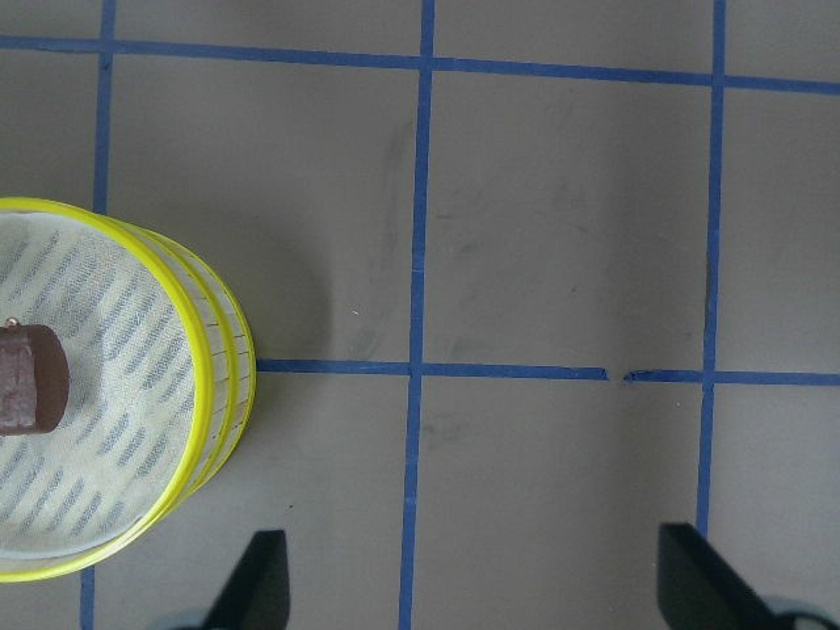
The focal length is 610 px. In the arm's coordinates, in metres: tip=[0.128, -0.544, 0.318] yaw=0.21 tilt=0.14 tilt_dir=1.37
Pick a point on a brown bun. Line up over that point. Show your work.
Brown bun: pixel (26, 381)
Spot straight below the gripper: (417, 406)
Gap right in the image ≈ -0.222 m
Gap up in the image ≈ 0.034 m
Image right, in the arm's axes = (cos(yaw), sin(yaw)) = (cos(0.21), sin(0.21)) = (0.978, 0.208)
Image up, in the arm's axes = (-sin(yaw), cos(yaw)) = (-0.208, 0.978)
Move = gap right · image right + gap up · image up = -0.222 · (0.978, 0.208) + 0.034 · (-0.208, 0.978) = (-0.224, -0.013) m
Goal = tip + move = (0.128, -0.544) + (-0.224, -0.013) = (-0.096, -0.557) m
Length of the move = √((-0.224)² + (-0.013)²) = 0.224 m
Already lined up (within 0.02 m)? 0.224 ≥ 0.02, so no
